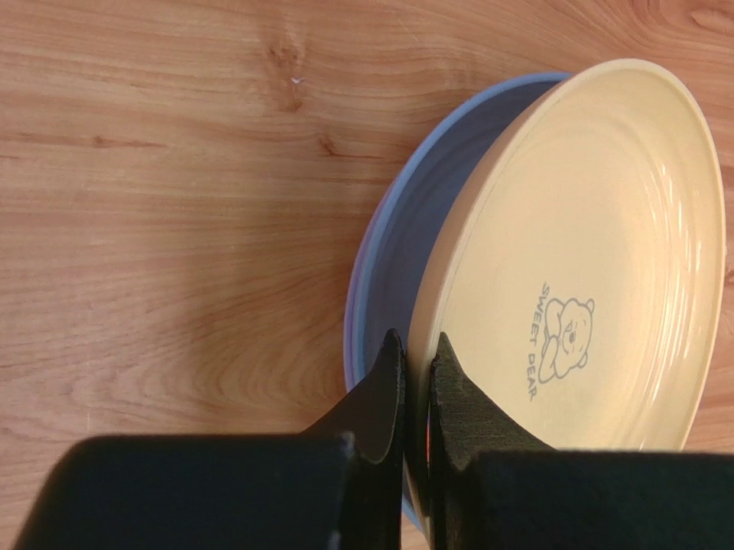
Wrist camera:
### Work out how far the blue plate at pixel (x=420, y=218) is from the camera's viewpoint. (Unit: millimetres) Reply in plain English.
Relative to the camera, the blue plate at pixel (x=420, y=218) sits at a depth of 170 mm.

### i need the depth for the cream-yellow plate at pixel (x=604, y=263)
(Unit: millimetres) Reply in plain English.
The distance between the camera and the cream-yellow plate at pixel (x=604, y=263) comes out to 190 mm.

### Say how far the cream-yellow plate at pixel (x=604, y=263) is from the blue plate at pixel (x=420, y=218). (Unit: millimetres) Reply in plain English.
A string stretched from the cream-yellow plate at pixel (x=604, y=263) to the blue plate at pixel (x=420, y=218) would measure 81 mm.

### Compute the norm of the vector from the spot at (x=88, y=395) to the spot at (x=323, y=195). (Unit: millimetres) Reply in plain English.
A straight line from the spot at (x=88, y=395) to the spot at (x=323, y=195) would be 106 mm long.

